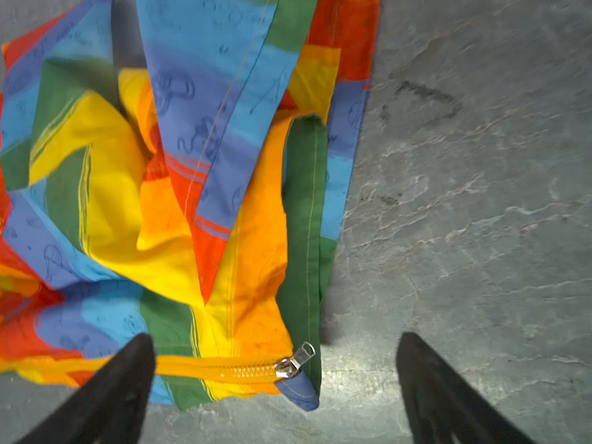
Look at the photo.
1. In the wrist view, how should the gripper be shifted to sit in line with the silver zipper slider at [289, 366]?
Jog 1.1 centimetres right and 9.0 centimetres down.
2. How far past the fingertips, in the pointing direction, is the silver zipper slider at [289, 366]?
Close to 5.3 centimetres.
